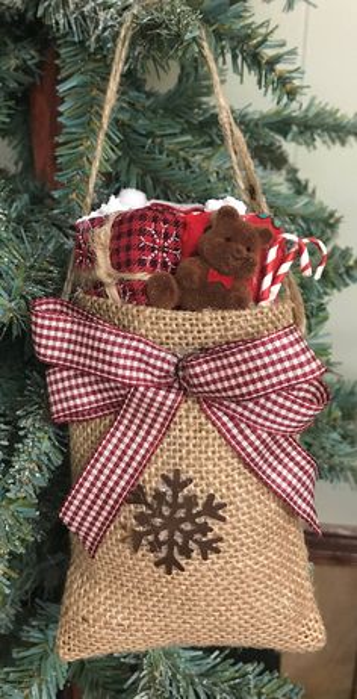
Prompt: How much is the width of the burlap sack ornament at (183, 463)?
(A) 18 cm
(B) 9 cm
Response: B

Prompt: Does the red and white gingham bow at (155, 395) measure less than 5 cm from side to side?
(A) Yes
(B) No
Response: B

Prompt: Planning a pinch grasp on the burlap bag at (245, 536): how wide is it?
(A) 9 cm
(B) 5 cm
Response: A

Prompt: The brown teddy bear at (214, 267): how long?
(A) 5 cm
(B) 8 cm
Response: A

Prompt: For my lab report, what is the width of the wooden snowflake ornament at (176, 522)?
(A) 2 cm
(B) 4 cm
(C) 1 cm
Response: B

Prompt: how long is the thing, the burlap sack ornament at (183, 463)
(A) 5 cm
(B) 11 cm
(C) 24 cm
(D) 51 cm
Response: C

